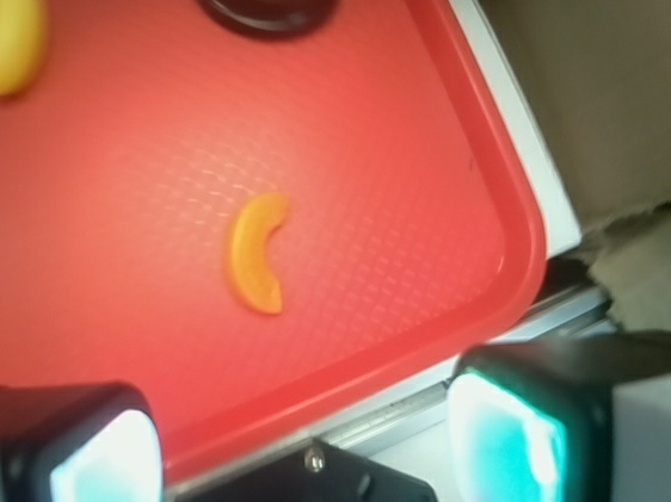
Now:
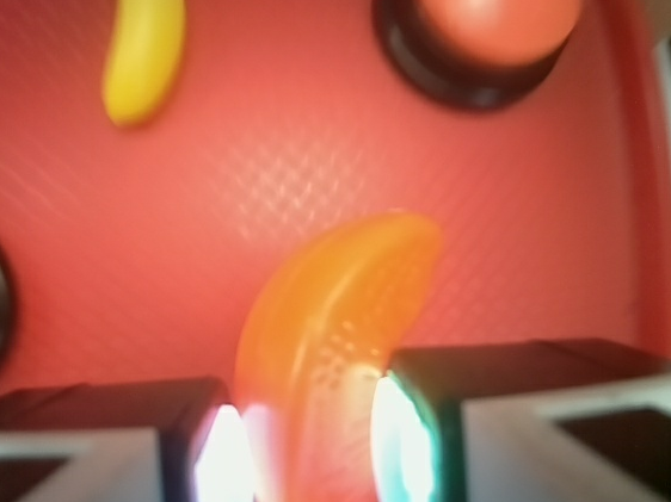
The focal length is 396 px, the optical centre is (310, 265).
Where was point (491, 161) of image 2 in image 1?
[315, 69]
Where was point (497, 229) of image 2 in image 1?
[334, 120]
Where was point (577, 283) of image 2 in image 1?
[415, 151]
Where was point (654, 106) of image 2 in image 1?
[439, 0]
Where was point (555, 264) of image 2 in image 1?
[391, 139]
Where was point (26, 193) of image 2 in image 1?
out of view
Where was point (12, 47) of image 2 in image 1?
out of view
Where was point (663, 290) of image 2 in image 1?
[490, 141]
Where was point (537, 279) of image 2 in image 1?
[379, 154]
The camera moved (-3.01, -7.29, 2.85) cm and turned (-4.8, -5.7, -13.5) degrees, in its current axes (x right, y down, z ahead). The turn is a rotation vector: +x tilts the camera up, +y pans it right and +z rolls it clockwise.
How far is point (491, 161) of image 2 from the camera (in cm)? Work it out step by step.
Match in image 1: (315, 69)
Lens distortion: small
Corrected for the turn = (315, 69) rotated by (4.8, 5.7, 13.5) degrees = (408, 35)
Disparity in y = 35 - 161 = -126 px
Pixels from centre = 35 - 265 = -230 px
Depth = (focal length × move down - pixels from centre × move ahead) / disparity = (396 × (-7.29) - (-230) × 2.85) / (-126) = (-2886.84 - (-655.5)) / (-126) = -2231.34 / (-126) = 17.7 cm
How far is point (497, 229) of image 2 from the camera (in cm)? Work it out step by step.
Match in image 1: (334, 120)
Lens distortion: small
Corrected for the turn = (334, 120) rotated by (4.8, 5.7, 13.5) degrees = (414, 94)
Disparity in y = 94 - 229 = -135 px
Pixels from centre = 94 - 265 = -171 px
Depth = (focal length × move down - pixels from centre × move ahead) / disparity = (396 × (-7.29) - (-171) × 2.85) / (-135) = (-2886.84 - (-487.35)) / (-135) = -2399.49 / (-135) = 17.8 cm
